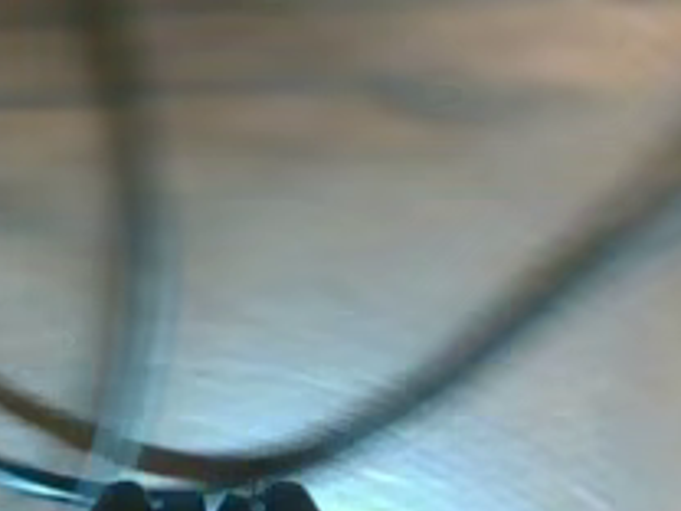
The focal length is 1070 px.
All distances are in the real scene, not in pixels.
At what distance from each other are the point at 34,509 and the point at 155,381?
3.2 cm

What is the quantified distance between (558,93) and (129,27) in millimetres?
79

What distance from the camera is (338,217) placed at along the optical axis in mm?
194

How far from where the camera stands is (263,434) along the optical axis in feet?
0.641

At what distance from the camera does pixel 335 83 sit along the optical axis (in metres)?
0.192

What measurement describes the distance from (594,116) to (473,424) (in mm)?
60

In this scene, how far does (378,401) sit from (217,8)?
77mm

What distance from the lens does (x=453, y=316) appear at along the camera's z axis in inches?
7.83

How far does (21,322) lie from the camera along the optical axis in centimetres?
18.7

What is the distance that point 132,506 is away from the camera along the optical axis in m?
0.087

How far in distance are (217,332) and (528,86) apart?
72 millimetres

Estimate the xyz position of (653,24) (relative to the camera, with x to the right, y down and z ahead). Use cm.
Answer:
(5.6, -4.3, 20.0)

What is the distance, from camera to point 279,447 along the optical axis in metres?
0.196

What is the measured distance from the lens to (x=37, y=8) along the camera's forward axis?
0.183 metres

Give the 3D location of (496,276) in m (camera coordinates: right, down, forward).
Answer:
(0.027, 0.004, 0.199)

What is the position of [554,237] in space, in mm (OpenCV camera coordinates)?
(38, -4, 201)

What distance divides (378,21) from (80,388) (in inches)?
3.35

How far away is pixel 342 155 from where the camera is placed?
0.634ft
